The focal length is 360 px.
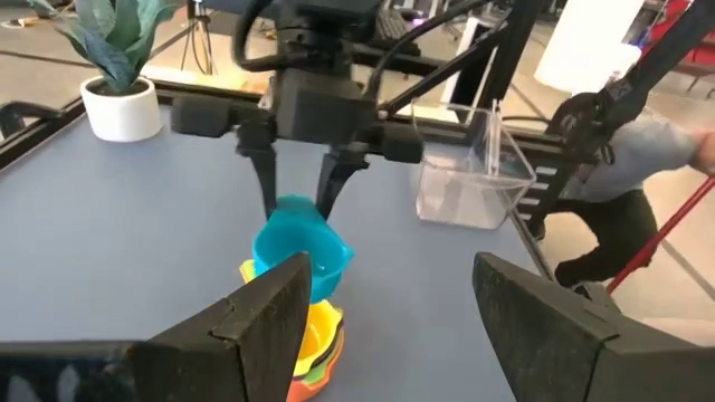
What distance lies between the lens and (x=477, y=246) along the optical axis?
0.50 metres

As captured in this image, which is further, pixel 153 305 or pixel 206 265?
pixel 206 265

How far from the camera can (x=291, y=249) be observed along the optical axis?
0.27 m

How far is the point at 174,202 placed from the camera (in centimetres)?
46.8

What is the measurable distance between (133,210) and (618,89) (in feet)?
2.74

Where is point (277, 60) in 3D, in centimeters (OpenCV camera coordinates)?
(-5.5, -9.5, 23.8)

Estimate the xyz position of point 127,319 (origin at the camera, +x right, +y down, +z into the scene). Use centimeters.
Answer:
(-21.6, 10.7, 33.2)

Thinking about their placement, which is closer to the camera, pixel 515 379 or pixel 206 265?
pixel 515 379

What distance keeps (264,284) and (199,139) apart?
581 mm

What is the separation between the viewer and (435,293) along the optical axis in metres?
0.42

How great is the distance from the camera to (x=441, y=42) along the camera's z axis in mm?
1126

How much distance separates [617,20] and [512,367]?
423.6 centimetres

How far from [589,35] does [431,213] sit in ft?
12.92

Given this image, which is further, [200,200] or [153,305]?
[200,200]

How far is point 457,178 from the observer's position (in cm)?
46.6

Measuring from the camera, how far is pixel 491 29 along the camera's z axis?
62.0cm

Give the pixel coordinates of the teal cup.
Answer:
(298, 248)

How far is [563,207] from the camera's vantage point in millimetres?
901
